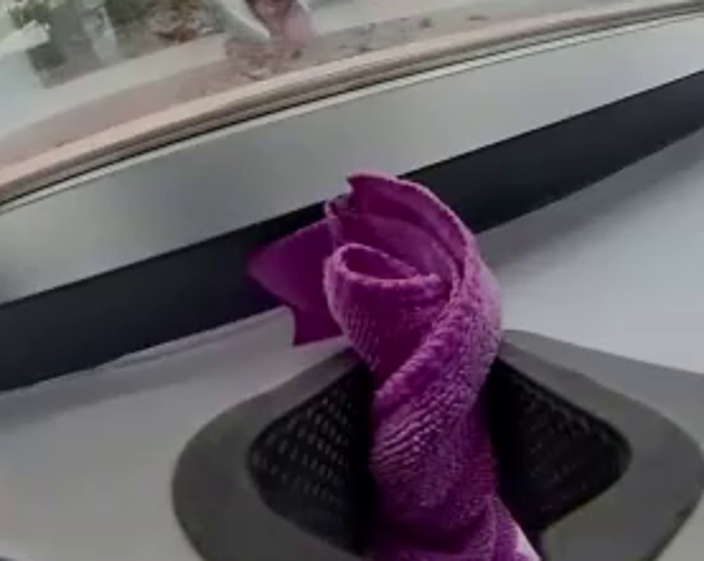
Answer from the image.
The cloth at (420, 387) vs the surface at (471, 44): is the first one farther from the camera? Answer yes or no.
No

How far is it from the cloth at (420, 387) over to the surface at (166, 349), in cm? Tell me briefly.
approx 12.9 cm

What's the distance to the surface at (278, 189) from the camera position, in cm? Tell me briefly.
Depth: 14.1 cm.

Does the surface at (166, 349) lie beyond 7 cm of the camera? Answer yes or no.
Yes

